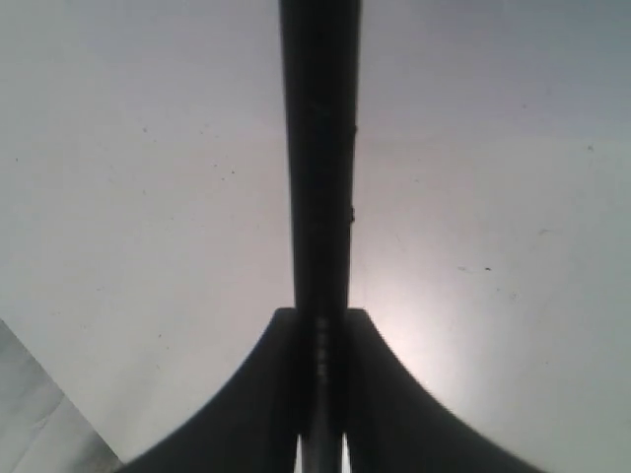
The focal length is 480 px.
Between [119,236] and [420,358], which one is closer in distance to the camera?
[420,358]

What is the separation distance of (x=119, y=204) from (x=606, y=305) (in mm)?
194

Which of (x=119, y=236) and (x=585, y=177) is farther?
(x=119, y=236)

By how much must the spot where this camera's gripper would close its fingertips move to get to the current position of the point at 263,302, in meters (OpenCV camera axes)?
(-0.026, 0.010, 0.111)

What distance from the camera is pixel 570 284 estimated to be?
0.489 feet

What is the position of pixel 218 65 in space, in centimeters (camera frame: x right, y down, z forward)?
(-2.9, -4.5, 14.6)

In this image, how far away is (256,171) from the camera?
0.558ft

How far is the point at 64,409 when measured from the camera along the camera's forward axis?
0.698 m

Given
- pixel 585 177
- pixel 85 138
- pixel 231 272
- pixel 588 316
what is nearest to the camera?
pixel 585 177

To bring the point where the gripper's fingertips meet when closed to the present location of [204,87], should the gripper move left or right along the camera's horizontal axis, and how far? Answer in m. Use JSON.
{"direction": "left", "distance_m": 0.036}

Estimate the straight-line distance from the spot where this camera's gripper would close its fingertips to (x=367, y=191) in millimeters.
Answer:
55

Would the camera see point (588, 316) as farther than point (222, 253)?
No

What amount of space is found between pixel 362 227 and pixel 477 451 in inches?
4.31

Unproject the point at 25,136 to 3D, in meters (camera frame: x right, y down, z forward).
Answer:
(-0.128, -0.035, 0.217)

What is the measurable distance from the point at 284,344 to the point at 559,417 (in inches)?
6.44

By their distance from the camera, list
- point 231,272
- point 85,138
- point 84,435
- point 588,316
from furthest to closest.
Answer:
1. point 84,435
2. point 231,272
3. point 85,138
4. point 588,316

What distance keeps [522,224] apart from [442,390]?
0.114 metres

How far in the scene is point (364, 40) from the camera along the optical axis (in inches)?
4.80

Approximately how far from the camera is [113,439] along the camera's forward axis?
65.6 cm

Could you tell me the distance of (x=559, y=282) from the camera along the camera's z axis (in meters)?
0.150

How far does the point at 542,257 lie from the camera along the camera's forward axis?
146mm

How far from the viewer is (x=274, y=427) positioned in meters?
0.070

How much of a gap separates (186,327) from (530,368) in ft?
0.618

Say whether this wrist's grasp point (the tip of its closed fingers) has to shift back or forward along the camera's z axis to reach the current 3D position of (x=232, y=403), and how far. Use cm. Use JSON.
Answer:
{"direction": "back", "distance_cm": 4.6}

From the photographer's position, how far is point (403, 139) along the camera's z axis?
0.136 meters

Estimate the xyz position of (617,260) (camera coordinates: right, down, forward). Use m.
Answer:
(0.084, 0.013, 0.136)

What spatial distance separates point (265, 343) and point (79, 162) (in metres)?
0.156
